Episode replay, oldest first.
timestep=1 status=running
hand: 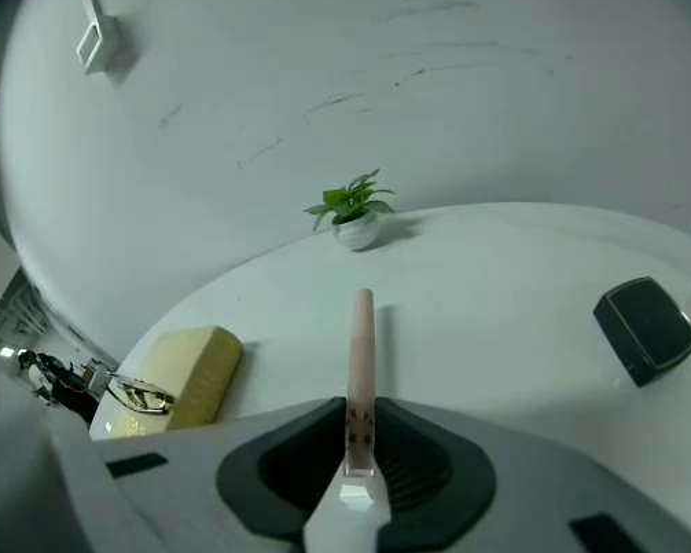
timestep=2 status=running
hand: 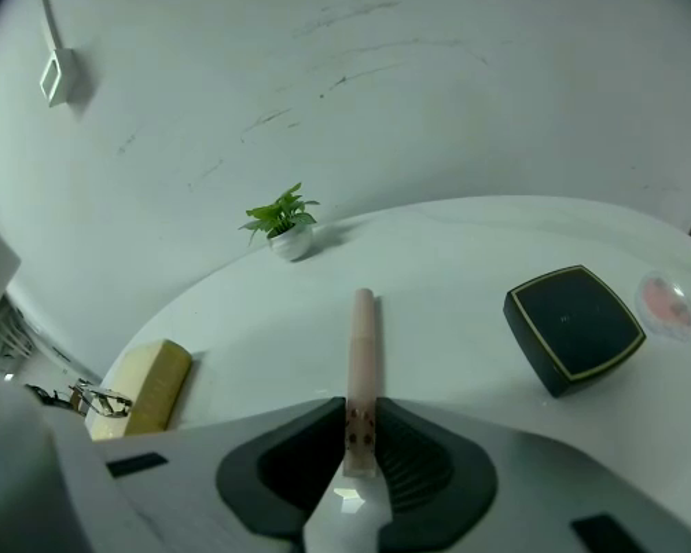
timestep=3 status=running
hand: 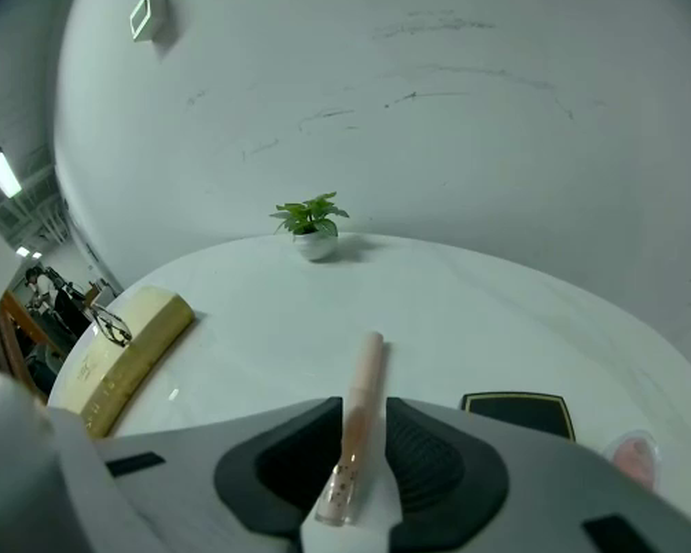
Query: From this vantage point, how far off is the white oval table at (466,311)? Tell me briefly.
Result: Close to 0.162 meters.
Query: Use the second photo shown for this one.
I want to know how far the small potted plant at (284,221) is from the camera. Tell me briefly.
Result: It's roughly 0.248 meters from the lens.
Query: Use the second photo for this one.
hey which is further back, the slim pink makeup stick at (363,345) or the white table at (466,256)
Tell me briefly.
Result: The white table, it's more distant.
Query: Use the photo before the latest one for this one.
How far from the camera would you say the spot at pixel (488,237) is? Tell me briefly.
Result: That's 0.169 meters.
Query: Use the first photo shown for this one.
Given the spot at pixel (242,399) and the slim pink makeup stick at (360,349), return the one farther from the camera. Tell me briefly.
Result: That would be the spot at pixel (242,399).
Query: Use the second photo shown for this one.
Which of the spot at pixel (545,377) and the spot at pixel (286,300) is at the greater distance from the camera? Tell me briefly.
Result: That would be the spot at pixel (286,300).
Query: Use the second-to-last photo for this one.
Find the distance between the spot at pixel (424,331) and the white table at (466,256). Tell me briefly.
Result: 0.083 meters or so.
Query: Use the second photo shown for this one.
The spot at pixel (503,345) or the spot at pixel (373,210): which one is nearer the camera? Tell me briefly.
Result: the spot at pixel (503,345)
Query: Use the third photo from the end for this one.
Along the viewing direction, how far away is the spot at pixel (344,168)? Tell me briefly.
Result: Depth: 0.293 meters.
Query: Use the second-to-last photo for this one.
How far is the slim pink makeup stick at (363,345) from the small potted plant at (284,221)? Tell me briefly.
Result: I'd say 0.184 meters.
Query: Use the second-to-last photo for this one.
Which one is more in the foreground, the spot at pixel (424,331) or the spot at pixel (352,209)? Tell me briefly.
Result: The spot at pixel (424,331) is nearer the lens.
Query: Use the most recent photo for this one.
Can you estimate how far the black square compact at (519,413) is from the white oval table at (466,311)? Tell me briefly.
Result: About 0.098 meters, straight-line.
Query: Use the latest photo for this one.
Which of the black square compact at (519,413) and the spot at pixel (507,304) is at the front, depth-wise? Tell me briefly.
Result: The black square compact at (519,413) sits closer.
